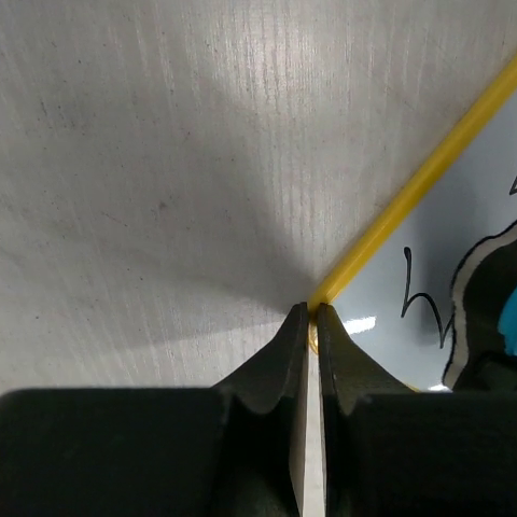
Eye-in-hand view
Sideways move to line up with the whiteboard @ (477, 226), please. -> Right by 0.060 m.
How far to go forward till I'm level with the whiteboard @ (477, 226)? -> Around 0.028 m.
